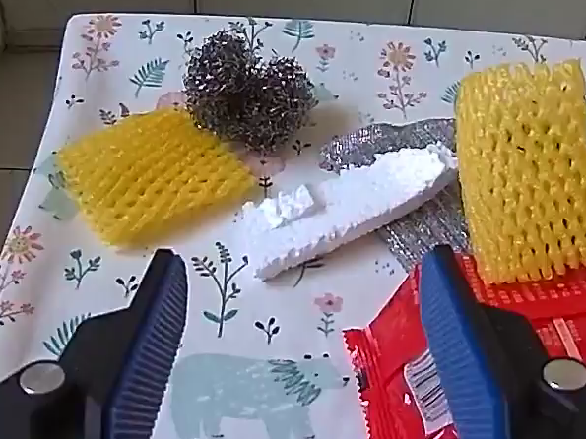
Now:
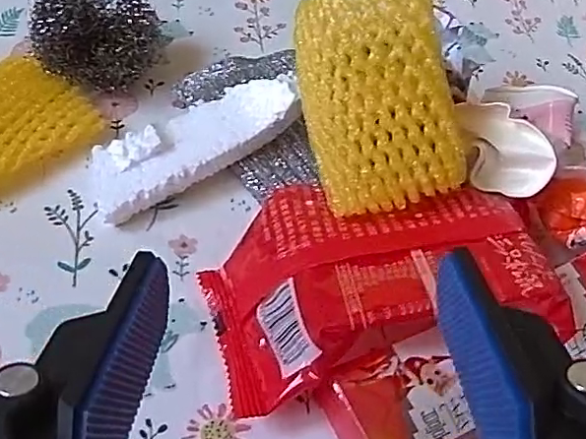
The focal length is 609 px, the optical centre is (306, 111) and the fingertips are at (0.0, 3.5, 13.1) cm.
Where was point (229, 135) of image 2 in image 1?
[379, 200]
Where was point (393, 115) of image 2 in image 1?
[548, 190]
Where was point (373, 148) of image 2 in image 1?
[527, 220]
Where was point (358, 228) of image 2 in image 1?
[506, 296]
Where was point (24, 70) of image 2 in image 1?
[173, 122]
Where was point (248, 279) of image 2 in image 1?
[394, 339]
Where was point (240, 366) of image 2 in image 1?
[382, 422]
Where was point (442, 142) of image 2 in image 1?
out of view
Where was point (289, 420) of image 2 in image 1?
out of view
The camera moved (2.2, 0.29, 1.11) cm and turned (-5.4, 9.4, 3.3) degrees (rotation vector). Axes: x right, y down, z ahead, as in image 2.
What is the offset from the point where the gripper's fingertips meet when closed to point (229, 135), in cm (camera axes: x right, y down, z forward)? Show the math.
Match in image 1: (379, 200)
Lens distortion: small
With the camera's turn undone = (379, 200) rotated by (5.4, -9.4, -3.3) degrees = (282, 140)
Shift in x = 282 - 229 = 53 px
Pixels from centre = 282 - 306 = -24 px
Depth = (focal length * move right - pixels from centre * move ahead) / shift = (609 * 2.2 - (-24) * 1.11) / 53 = (1339.8 - (-26.64)) / 53 = 1366.44 / 53 = 25.8 cm
Right of the camera = (x - centre x) * depth / focal length = (229 - 306) * 25.8 / 609 = -3.3 cm
Down from the camera = (y - centre y) * depth / focal length = (135 - 111) * 25.8 / 609 = 1.0 cm
Offset = (right, down, depth) - fingertips = (-3.3, 1.0, 25.8) - (0.0, 3.5, 13.1) = (-3.3, -2.5, 12.7) cm
Between the fingers? no
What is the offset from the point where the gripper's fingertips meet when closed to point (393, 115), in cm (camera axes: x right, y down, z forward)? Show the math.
Match in image 1: (548, 190)
Lens distortion: too large to triangulate
Depth ~ 20.1 cm
Right of the camera = (x - centre x) * depth / focal length = (393 - 306) * 20.1 / 609 = 2.9 cm
Down from the camera = (y - centre y) * depth / focal length = (115 - 111) * 20.1 / 609 = 0.1 cm
Offset = (right, down, depth) - fingertips = (2.9, 0.1, 20.1) - (0.0, 3.5, 13.1) = (2.9, -3.4, 7.0) cm
Between the fingers? no
